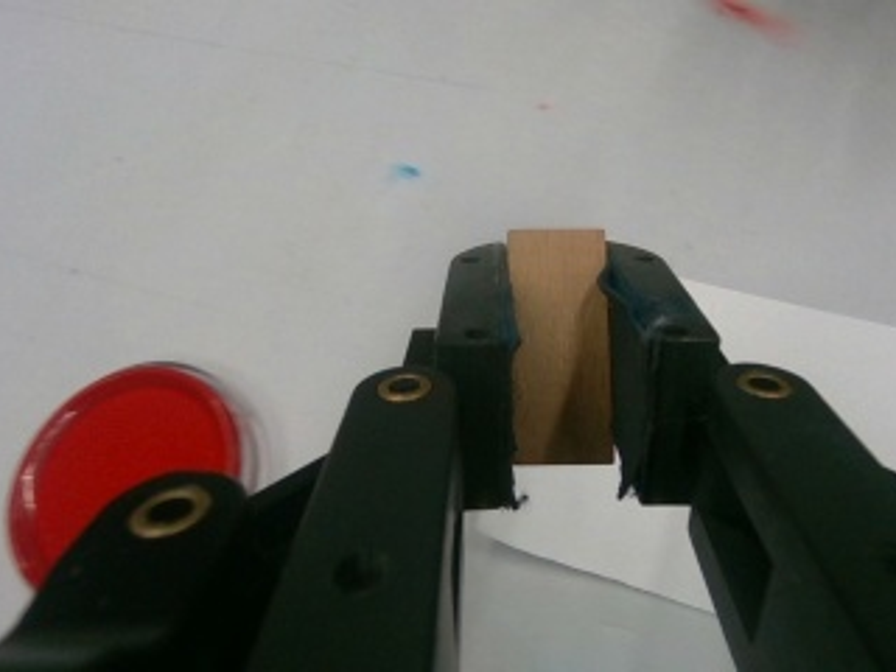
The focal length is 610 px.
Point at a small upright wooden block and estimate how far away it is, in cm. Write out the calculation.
Pixel: (558, 343)
Edge pixels: (556, 232), (564, 464)
Apparent span = √((564 - 556)² + (464 - 232)²) = 232 px
Physical span ≈ 3.9 cm
Distance = focal length × physical span / apparent span = 610 × 3.9 / 232 = 10.3 cm
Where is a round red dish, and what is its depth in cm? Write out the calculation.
Pixel: (124, 455)
Edge pixels: (9, 517), (222, 398)
Apparent span = √((222 - 9)² + (517 - 398)²) = 244 px
Physical span ≈ 7.4 cm
Distance = focal length × physical span / apparent span = 610 × 7.4 / 244 = 18.5 cm
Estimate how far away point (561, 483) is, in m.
0.19
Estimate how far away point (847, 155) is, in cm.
21.7
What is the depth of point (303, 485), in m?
0.07
